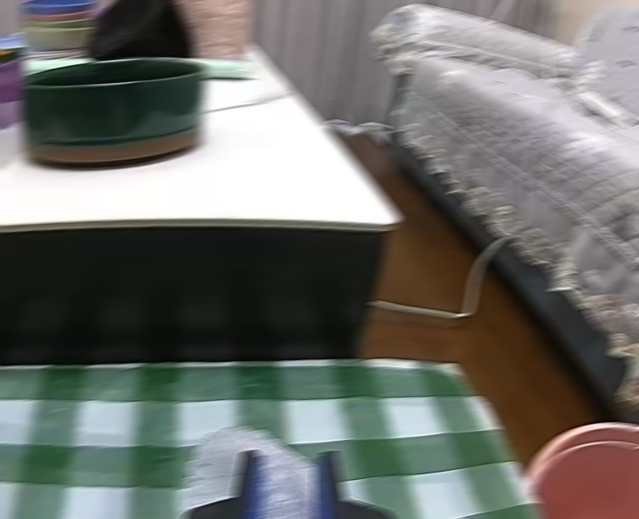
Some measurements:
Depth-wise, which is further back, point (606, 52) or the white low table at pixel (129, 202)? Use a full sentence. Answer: Given point (606, 52) and the white low table at pixel (129, 202), the farther one from the lens is point (606, 52).
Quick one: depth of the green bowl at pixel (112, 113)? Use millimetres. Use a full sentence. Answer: The depth at the green bowl at pixel (112, 113) is 293 mm.
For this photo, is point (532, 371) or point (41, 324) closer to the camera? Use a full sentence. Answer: Of point (532, 371) and point (41, 324), nearest the camera position is point (41, 324).
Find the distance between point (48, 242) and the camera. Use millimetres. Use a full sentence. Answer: Along the camera's viewing axis, point (48, 242) is 239 mm out.
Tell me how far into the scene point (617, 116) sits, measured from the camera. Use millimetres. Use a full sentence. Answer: Point (617, 116) appears at a camera distance of 1022 mm.
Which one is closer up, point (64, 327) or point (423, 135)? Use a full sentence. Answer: Comparing how far point (64, 327) and point (423, 135) are from the camera, the nearer is point (64, 327).
